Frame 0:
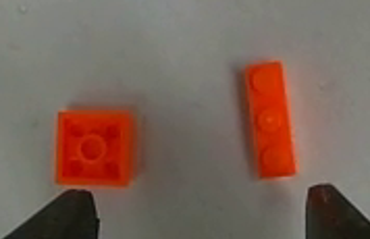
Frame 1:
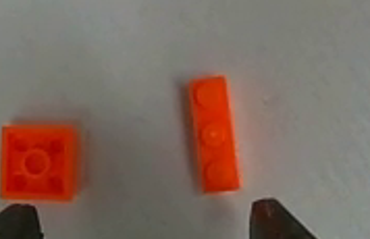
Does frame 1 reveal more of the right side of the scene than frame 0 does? yes
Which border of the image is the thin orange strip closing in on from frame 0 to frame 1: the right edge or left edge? left edge
